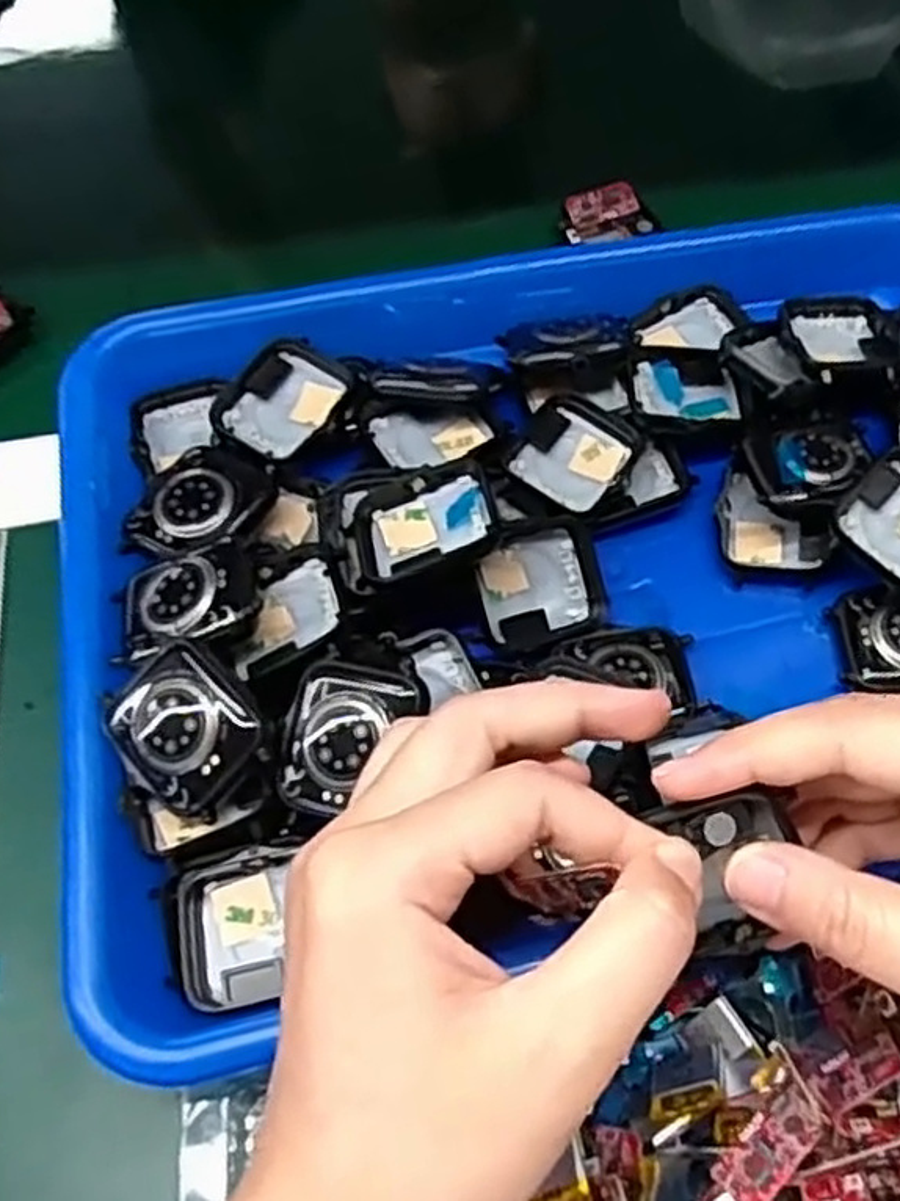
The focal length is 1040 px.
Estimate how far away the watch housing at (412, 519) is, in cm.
30.5
